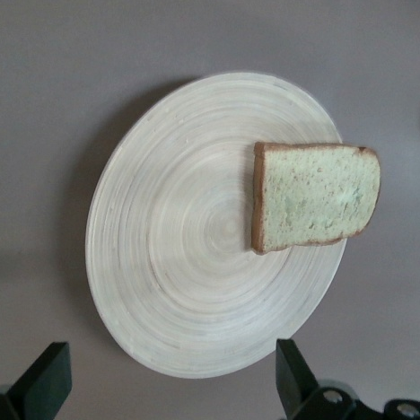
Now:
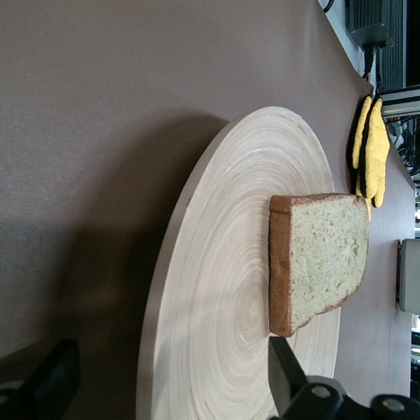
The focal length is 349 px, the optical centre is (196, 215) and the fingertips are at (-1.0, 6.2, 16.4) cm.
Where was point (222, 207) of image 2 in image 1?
[183, 148]
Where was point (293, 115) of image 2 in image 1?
[264, 77]
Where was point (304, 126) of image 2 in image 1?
[285, 85]
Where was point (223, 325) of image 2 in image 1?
[190, 230]
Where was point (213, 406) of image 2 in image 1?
[176, 278]
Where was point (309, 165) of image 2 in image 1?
[302, 117]
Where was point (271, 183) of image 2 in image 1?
[253, 132]
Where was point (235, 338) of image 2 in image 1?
[205, 243]
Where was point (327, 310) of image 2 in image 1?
[310, 244]
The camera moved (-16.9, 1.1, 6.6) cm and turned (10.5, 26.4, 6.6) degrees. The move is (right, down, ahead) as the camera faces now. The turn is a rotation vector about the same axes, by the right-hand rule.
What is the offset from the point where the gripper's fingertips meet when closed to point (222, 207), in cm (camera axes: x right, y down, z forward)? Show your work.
In image 1: (183, 148)
Lens distortion: small
Without the rotation = (183, 148) rotated by (-10.5, -26.4, -6.6) degrees = (3, 221)
Shift in x = 3 - 222 = -219 px
Pixels from centre = 3 - 196 = -193 px
Depth = (focal length * move right - pixels from centre * move ahead) / shift = (349 * (-16.9) - (-193) * 6.6) / (-219) = (-5898.1 - (-1273.8)) / (-219) = -4624.3 / (-219) = 21.1 cm
Right of the camera = (x - centre x) * depth / focal length = (222 - 196) * 21.1 / 349 = 1.6 cm
Down from the camera = (y - centre y) * depth / focal length = (207 - 215) * 21.1 / 349 = -0.5 cm
From the fingertips = (right, down, depth) - fingertips = (1.6, -0.5, 21.1) - (-1.0, 6.2, 16.4) = (2.6, -6.7, 4.7) cm
Is that point where the fingertips would close? no
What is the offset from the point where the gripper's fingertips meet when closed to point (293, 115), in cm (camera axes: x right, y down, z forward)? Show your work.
In image 1: (264, 77)
Lens distortion: small
Without the rotation = (264, 77) rotated by (-10.5, -26.4, -6.6) degrees = (88, 148)
Shift in x = 88 - 293 = -205 px
Pixels from centre = 88 - 196 = -108 px
Depth = (focal length * move right - pixels from centre * move ahead) / shift = (349 * (-16.9) - (-108) * 6.6) / (-205) = (-5898.1 - (-712.8)) / (-205) = -5185.3 / (-205) = 25.3 cm
Right of the camera = (x - centre x) * depth / focal length = (293 - 196) * 25.3 / 349 = 7.0 cm
Down from the camera = (y - centre y) * depth / focal length = (115 - 215) * 25.3 / 349 = -7.2 cm
From the fingertips = (right, down, depth) - fingertips = (7.0, -7.2, 25.3) - (-1.0, 6.2, 16.4) = (8.0, -13.4, 8.9) cm
Is that point where the fingertips would close? no
